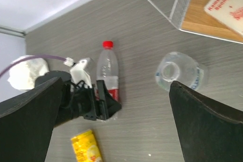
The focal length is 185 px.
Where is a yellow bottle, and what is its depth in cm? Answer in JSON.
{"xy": [87, 153], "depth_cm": 52.5}
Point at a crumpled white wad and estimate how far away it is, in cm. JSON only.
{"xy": [25, 73], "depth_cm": 68.5}
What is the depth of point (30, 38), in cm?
86.7
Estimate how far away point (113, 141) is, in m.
0.548
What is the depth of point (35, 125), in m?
0.103
